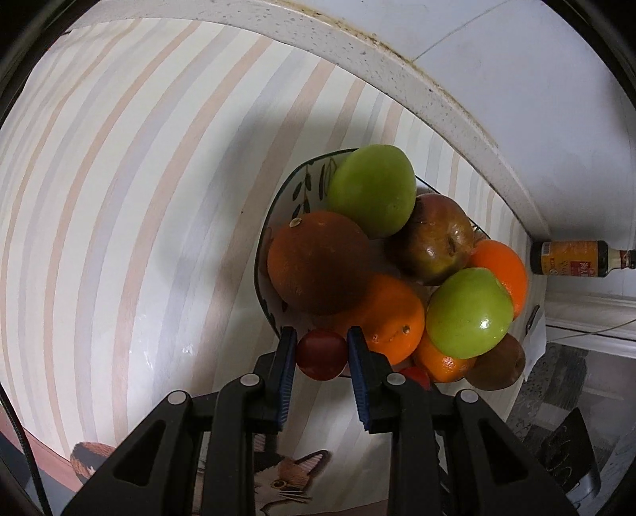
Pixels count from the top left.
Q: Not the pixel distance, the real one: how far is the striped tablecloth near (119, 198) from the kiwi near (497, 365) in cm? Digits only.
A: 31.8
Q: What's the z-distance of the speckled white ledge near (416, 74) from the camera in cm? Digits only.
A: 15.5
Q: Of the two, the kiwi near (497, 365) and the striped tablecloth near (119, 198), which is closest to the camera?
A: striped tablecloth
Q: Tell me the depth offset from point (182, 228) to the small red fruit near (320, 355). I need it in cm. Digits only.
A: -3.1
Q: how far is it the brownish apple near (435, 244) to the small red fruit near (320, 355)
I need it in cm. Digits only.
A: 9.3
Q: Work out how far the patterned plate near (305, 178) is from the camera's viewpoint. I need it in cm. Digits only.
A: 14.0
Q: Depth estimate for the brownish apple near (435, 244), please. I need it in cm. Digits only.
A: 13.6
